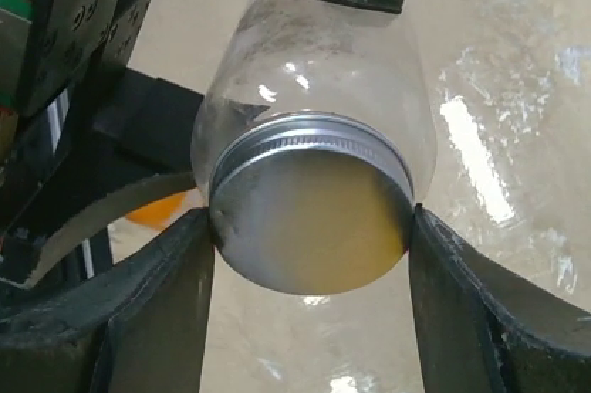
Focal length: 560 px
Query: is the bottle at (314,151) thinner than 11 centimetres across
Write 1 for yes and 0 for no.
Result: 1
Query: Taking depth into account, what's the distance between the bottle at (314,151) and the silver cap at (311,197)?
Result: 1.4 centimetres
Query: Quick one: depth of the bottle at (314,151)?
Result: 12.8 centimetres
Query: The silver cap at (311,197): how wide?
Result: 5.0 centimetres
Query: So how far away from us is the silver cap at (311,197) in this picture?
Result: 13.6 centimetres
